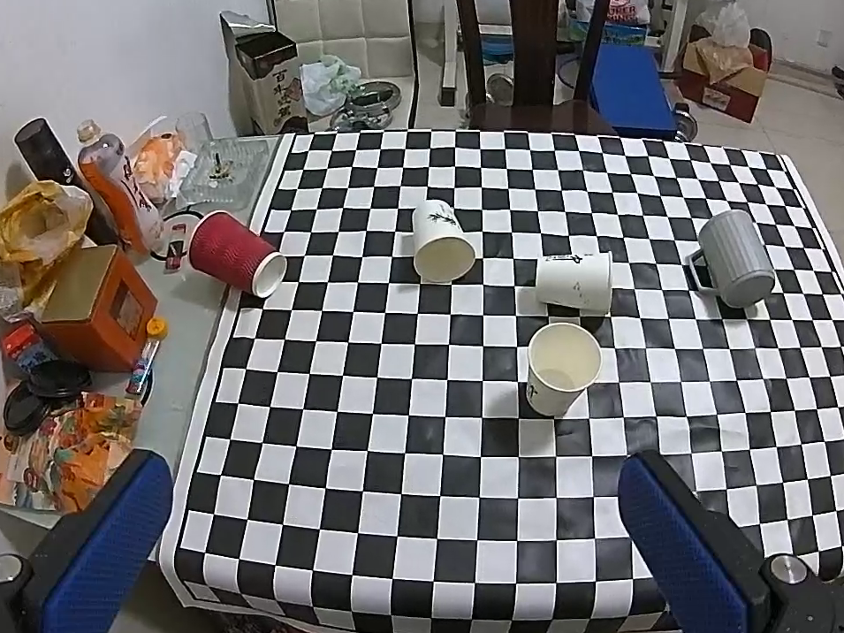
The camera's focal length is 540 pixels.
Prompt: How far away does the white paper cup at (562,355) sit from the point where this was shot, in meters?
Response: 0.492 m.

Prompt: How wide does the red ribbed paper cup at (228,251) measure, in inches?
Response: 2.8 in.

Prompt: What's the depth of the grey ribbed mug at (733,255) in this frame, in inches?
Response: 22.2 in.

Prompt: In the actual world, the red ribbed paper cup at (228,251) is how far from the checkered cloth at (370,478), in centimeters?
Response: 31.5 cm.

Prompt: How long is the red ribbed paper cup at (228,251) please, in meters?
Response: 0.129 m.

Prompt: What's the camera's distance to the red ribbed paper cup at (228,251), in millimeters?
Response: 634 mm.

